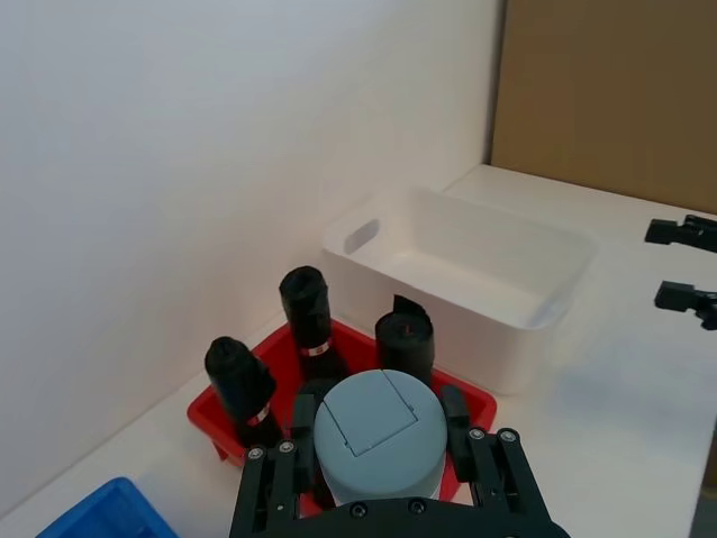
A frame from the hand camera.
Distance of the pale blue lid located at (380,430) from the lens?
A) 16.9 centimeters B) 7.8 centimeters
A)

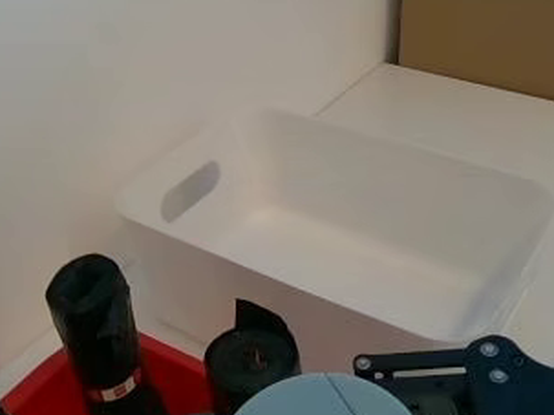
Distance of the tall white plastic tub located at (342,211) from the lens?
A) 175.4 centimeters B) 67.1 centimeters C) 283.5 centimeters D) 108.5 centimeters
B)

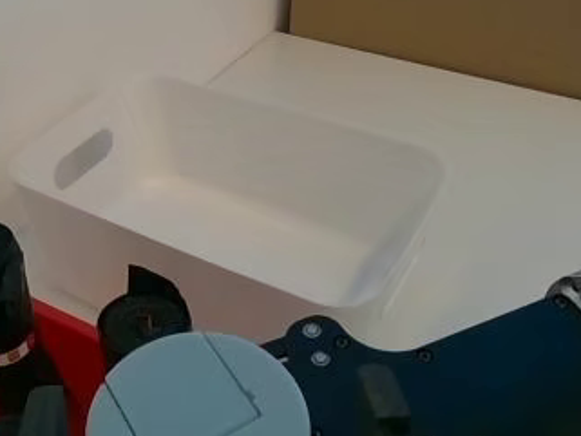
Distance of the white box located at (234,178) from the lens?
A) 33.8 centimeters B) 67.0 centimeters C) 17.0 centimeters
B)

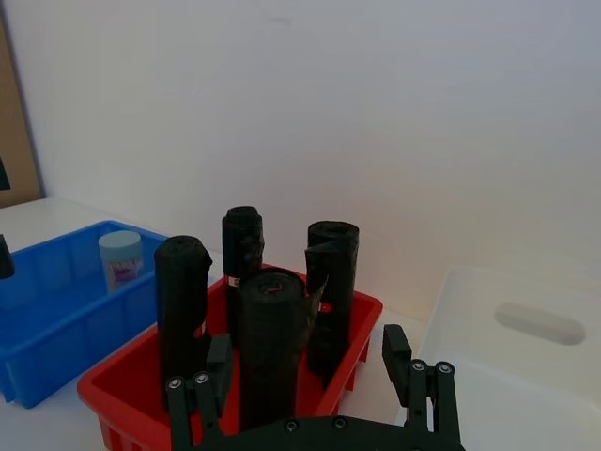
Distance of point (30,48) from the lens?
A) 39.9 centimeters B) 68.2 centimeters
B)

